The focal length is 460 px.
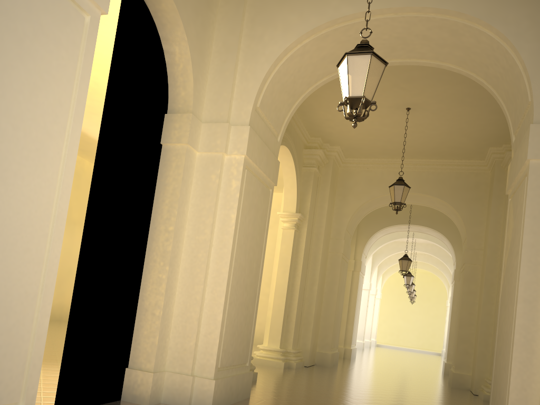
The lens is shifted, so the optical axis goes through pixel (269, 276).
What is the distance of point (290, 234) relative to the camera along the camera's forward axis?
42.4ft

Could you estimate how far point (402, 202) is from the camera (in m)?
10.6

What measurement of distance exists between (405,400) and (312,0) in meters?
7.44

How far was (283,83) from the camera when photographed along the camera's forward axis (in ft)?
23.3

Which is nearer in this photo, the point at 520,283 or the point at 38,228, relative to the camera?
the point at 38,228

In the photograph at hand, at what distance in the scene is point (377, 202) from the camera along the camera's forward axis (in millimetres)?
15108

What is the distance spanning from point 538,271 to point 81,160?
18029mm

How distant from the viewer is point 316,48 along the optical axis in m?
6.87

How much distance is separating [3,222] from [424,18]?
588cm

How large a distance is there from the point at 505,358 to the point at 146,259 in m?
4.79

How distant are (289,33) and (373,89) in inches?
109

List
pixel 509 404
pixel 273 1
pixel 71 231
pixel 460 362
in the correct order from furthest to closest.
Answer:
pixel 71 231 → pixel 460 362 → pixel 273 1 → pixel 509 404

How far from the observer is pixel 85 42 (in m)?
3.50

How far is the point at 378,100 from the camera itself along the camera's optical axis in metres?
10.7

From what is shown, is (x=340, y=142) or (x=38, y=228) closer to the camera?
(x=38, y=228)

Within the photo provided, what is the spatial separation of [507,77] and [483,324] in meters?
7.53

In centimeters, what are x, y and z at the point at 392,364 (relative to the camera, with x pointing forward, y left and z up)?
(1866, -493, -357)

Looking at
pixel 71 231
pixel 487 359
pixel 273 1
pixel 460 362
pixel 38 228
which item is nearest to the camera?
pixel 38 228

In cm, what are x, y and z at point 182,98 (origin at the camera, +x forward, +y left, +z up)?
(647, 123, 249)

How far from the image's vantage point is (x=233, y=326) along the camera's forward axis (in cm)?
677

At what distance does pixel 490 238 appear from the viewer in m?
12.3

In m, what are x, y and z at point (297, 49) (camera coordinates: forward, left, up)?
(6.70, -0.39, 3.28)

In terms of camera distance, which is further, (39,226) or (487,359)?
(487,359)
